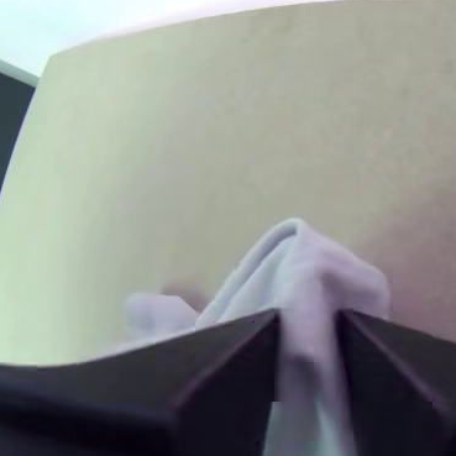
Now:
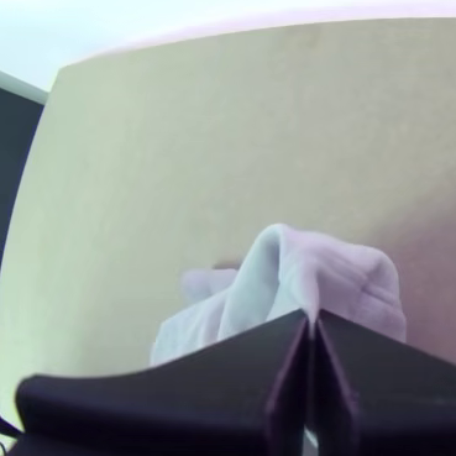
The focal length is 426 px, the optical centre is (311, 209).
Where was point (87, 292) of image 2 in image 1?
[53, 296]
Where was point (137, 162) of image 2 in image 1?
[105, 160]
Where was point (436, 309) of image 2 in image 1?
hidden
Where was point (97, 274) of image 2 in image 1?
[62, 279]
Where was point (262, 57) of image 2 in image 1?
[232, 44]
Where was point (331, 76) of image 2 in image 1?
[304, 65]
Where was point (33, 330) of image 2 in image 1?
[9, 329]
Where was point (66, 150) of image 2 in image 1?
[46, 142]
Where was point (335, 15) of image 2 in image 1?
out of view
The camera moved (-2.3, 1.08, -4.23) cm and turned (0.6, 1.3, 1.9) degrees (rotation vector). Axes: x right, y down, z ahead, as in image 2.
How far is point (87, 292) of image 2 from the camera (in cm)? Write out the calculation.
Same point in image 1: (53, 296)
Lens distortion: too large to triangulate
Estimated depth: about 37.4 cm
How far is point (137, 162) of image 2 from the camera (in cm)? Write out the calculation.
Same point in image 1: (105, 160)
Lens distortion: too large to triangulate
Estimated depth: about 36.3 cm
